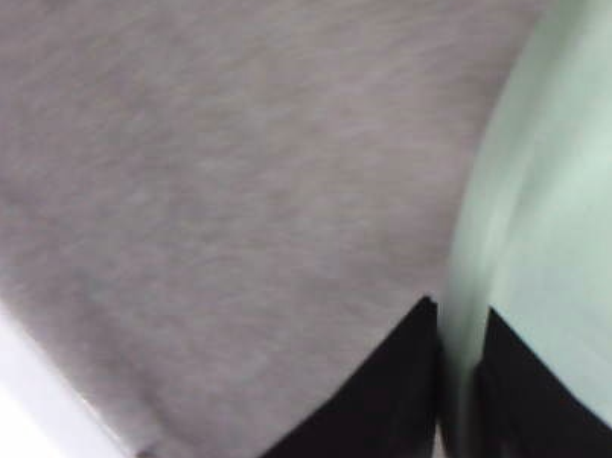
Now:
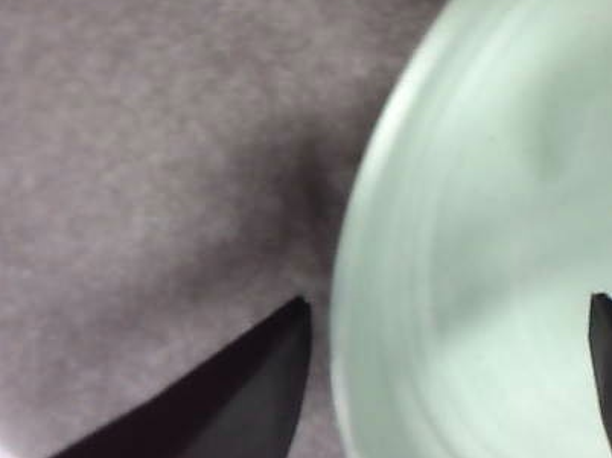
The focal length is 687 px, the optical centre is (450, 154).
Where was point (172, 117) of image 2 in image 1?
[111, 135]
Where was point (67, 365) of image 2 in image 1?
[59, 280]
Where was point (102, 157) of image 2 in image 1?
[76, 158]
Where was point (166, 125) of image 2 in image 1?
[108, 139]
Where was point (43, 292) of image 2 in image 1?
[47, 235]
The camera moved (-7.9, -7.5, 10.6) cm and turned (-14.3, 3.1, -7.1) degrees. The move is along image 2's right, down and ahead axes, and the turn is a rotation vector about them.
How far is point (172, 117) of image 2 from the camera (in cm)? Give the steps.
In image 1: (111, 135)
Lens distortion: small
Without the rotation = (111, 135) rotated by (14.3, -3.1, 7.1) degrees = (62, -93)
Parallax in y = -93 - 117 = -210 px
Pixels from centre = -93 - 154 = -247 px
Depth = (focal length · move down - pixels from centre · move ahead) / parallax = (687 · (-7.5) - (-247) · 10.6) / (-210) = (-5152.5 - (-2618.2)) / (-210) = -2534.3 / (-210) = 12.1 cm
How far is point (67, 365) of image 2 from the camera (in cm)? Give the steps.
In image 1: (59, 280)
Lens distortion: small
Without the rotation = (59, 280) rotated by (14.3, -3.1, 7.1) degrees = (8, 56)
Parallax in y = 56 - 365 = -309 px
Pixels from centre = 56 - 154 = -98 px
Depth = (focal length · move down - pixels from centre · move ahead) / parallax = (687 · (-7.5) - (-98) · 10.6) / (-309) = (-5152.5 - (-1038.8)) / (-309) = -4113.7 / (-309) = 13.3 cm
